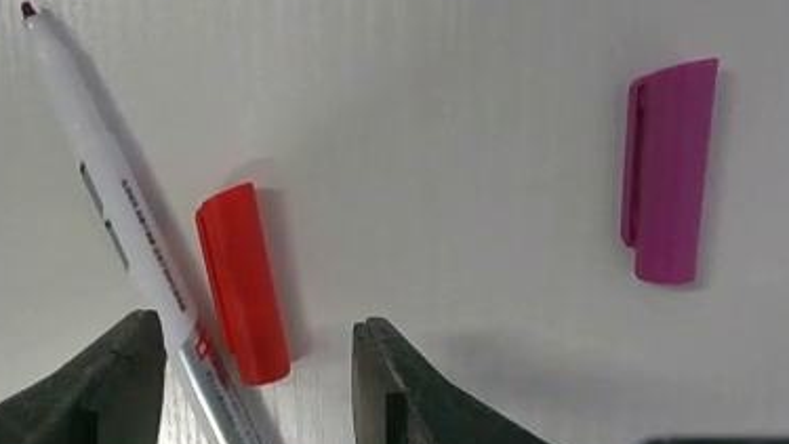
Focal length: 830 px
**Dragging the mouse pointer from the red cap @ [243, 283] to the magenta cap @ [670, 171] in this image, which way would it move, left or right?
a: right
b: left**
a: right

**To pass between the red cap @ [243, 283] and the magenta cap @ [670, 171] without going around either, which side of the magenta cap @ [670, 171] should the fingers skim past, right or left?
a: right
b: left**
b: left

**If paint floods the photo upward from the bottom, does the red cap @ [243, 283] stay clear of it longer than the magenta cap @ [670, 171]?
a: yes
b: no**
b: no

